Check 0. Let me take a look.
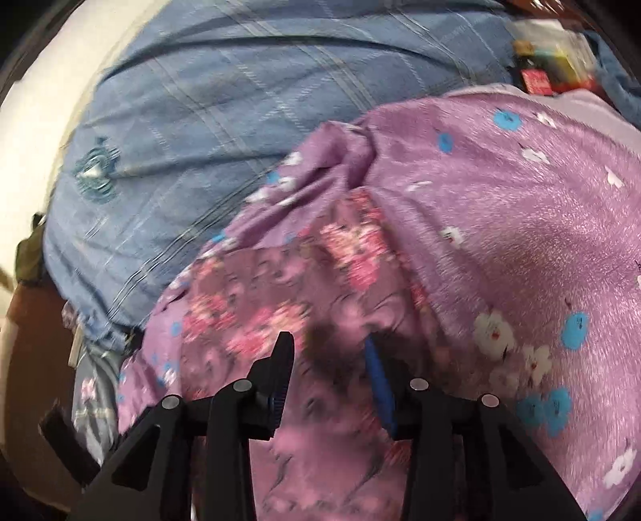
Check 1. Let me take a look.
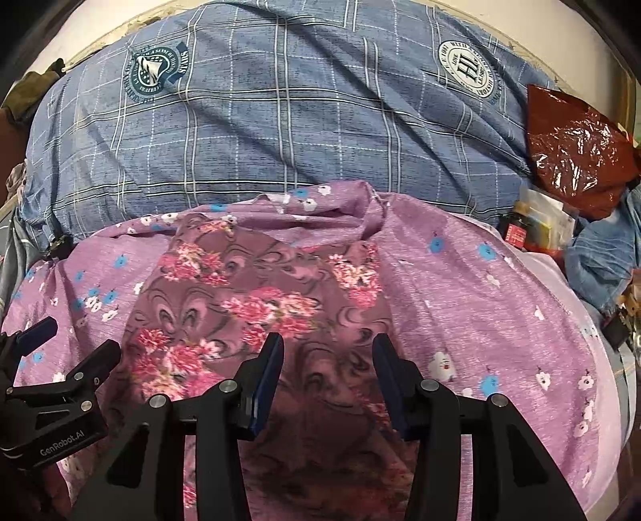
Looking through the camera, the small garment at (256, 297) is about 18.8 cm away.
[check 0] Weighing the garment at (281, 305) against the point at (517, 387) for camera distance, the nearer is the point at (517, 387).
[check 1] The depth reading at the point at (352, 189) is 32.2 cm.
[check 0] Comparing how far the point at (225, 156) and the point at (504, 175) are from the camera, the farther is the point at (225, 156).
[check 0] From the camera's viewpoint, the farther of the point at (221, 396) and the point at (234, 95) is the point at (234, 95).
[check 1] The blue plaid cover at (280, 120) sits 30.7 cm from the camera.
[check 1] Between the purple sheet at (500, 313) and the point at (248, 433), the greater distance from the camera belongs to the purple sheet at (500, 313).
